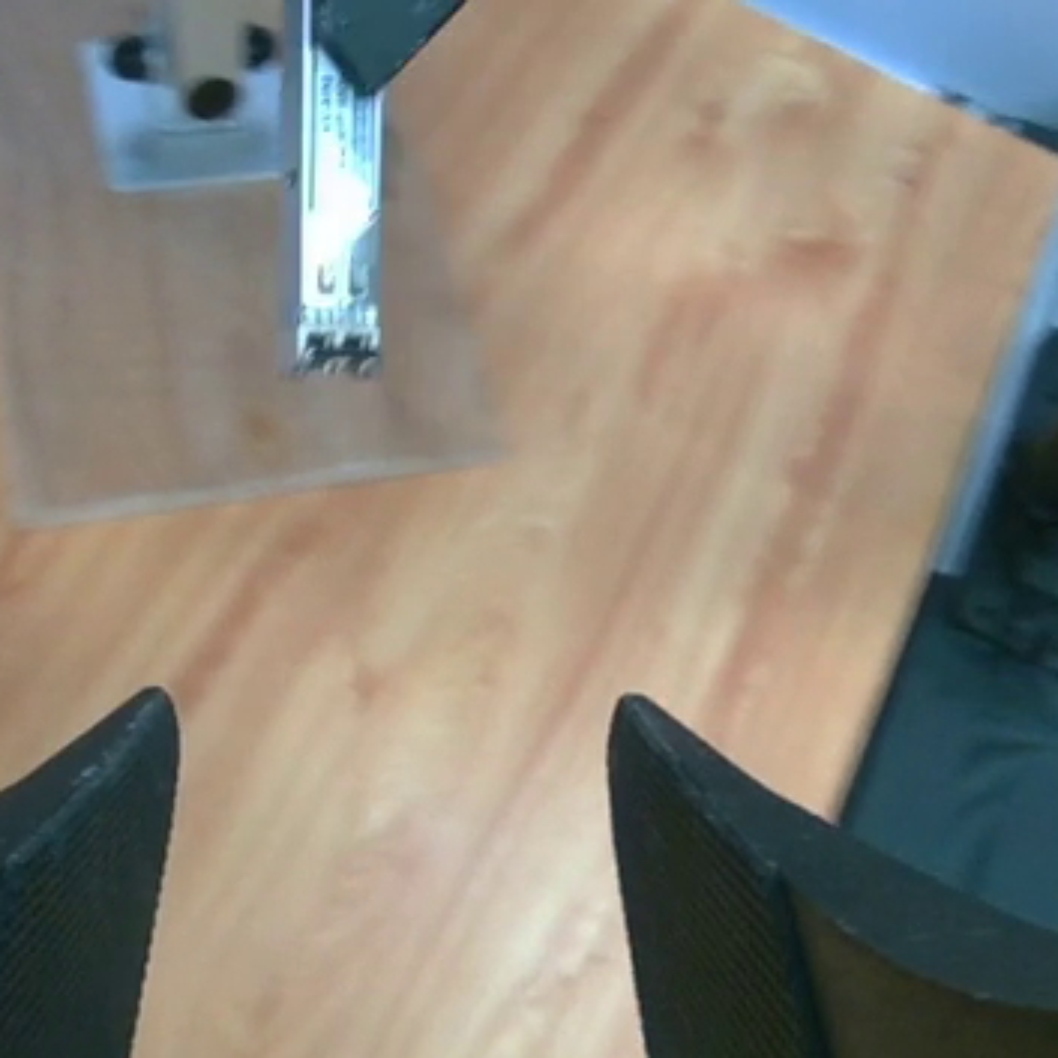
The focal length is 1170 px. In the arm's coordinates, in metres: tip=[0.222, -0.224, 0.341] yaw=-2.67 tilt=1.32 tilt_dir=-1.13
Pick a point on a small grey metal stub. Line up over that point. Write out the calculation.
Small grey metal stub: pixel (337, 235)
Where the gripper would land: (303, 1005)
Error right in the picture ≈ -0.010 m (as if seen from straight overhead; perspective puts the point's pixel right of the landing spot)
Error up in the picture ≈ 0.073 m
Picture right, in the arm's axes = (cos(yaw), sin(yaw)) = (cos(-2.67), sin(-2.67)) = (-0.891, -0.454)
Picture up, in the arm's axes = (-sin(yaw), cos(yaw)) = (0.454, -0.891)
Move = error right × picture right + error up × picture up = -0.010 × (-0.891, -0.454) + 0.073 × (0.454, -0.891) = (0.042, -0.061) m
Target = tip + move = (0.222, -0.224) + (0.042, -0.061) = (0.264, -0.285) m
Distance to move = √(0.042² + (-0.061)²) = 0.074 m
Lined up before moving (within 0.02 m)? 0.074 ≥ 0.02, so no
